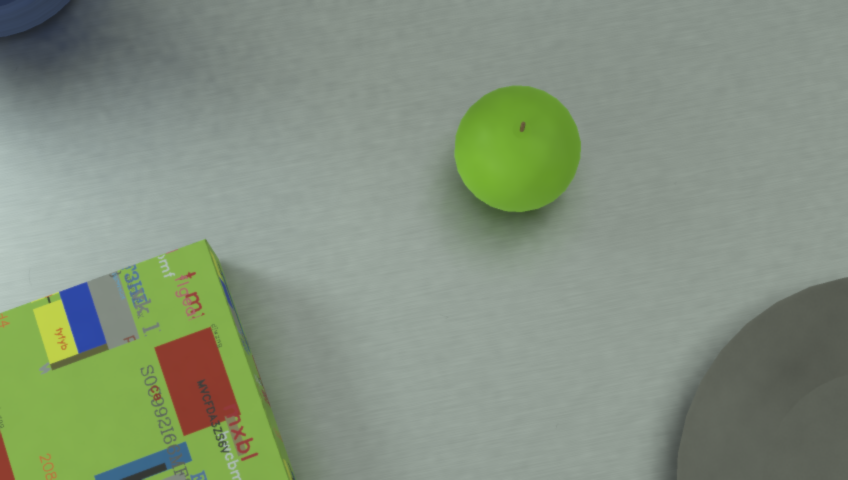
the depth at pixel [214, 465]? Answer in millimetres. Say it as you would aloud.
Six hundred ninety-one millimetres.
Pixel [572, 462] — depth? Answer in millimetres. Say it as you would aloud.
Seven hundred forty-two millimetres.
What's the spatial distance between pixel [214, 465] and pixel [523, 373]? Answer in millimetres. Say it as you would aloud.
One hundred eighty-five millimetres.
